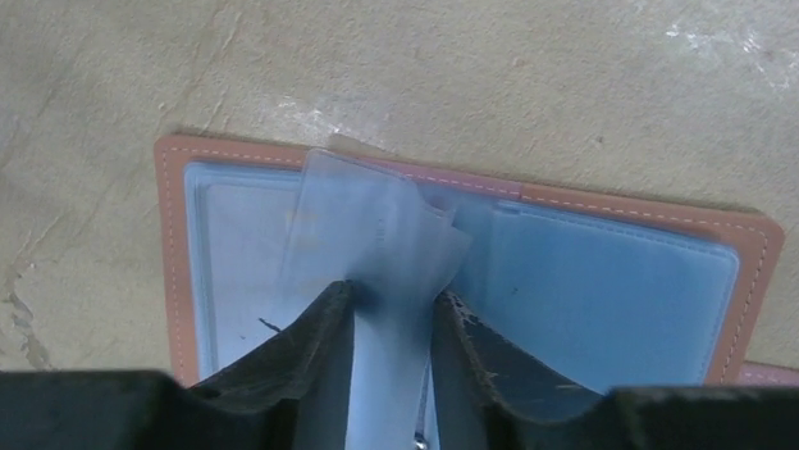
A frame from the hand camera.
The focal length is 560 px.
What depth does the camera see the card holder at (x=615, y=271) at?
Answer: around 5.2 inches
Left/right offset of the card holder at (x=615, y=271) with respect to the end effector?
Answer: right 2.1 inches
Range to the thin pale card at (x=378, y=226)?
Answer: around 5.6 inches
